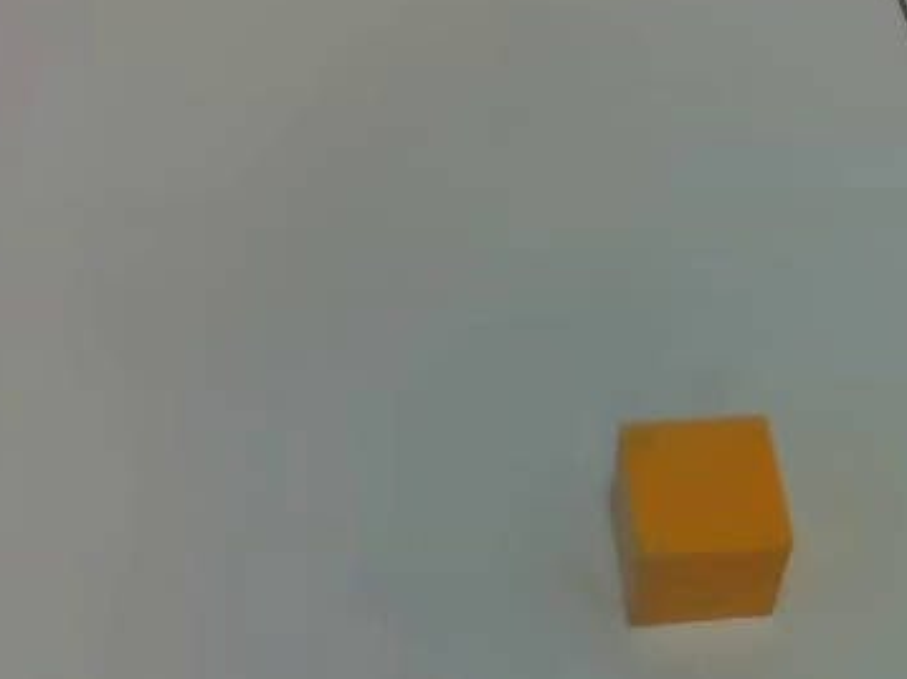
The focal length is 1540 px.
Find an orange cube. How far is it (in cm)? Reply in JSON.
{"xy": [703, 513], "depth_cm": 38.5}
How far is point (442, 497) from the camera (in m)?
0.427
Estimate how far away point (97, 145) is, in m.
0.490
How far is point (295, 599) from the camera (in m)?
0.407
